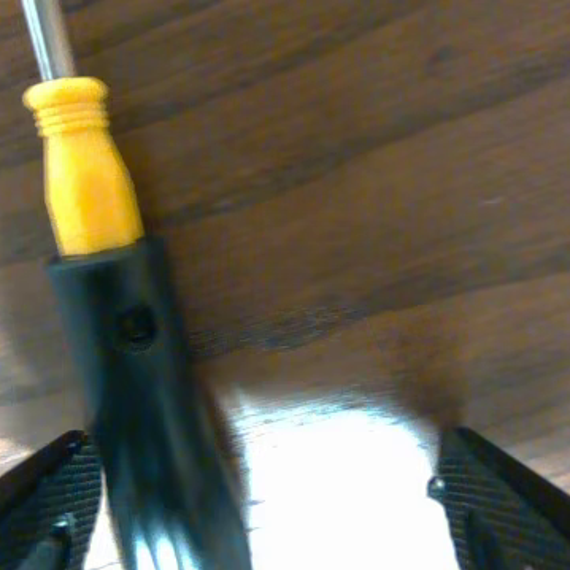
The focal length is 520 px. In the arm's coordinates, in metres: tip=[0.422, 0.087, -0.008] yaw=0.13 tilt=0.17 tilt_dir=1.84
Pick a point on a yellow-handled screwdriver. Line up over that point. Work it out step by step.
Yellow-handled screwdriver: pixel (175, 507)
Spot straight below the gripper: (260, 460)
Offset right in the image: about -0.013 m
Offset up in the image: about 0.003 m
Image right, in the arm's axes = (cos(yaw), sin(yaw)) = (cos(0.13), sin(0.13)) = (0.992, 0.130)
Image up, in the arm's axes = (-sin(yaw), cos(yaw)) = (-0.130, 0.992)
Move = offset right * image right + offset up * image up = -0.013 * (0.992, 0.130) + 0.003 * (-0.130, 0.992) = (-0.013, 0.001) m
Target = tip + move = (0.422, 0.087) + (-0.013, 0.001) = (0.409, 0.088) m
Length of the move = sqrt((-0.013)^2 + 0.001^2) = 0.013 m
Lined up to begin with (within 0.02 m)? 0.013 < 0.02, so yes
